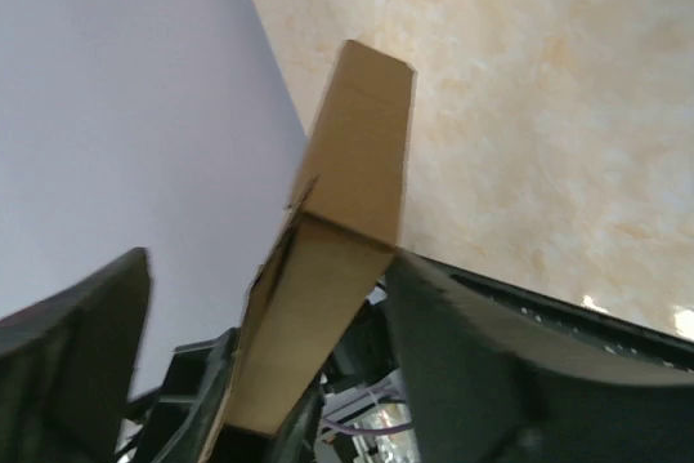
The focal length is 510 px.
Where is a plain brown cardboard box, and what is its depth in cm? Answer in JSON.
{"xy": [331, 252], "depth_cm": 12.3}
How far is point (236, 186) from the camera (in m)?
0.85
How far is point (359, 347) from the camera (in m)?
0.52
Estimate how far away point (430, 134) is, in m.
0.45
